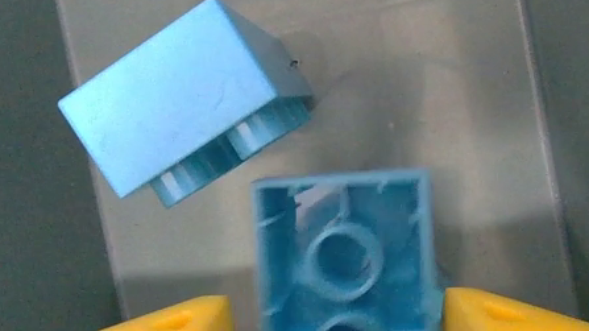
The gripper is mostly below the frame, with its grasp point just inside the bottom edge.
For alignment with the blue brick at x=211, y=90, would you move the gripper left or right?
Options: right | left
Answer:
left
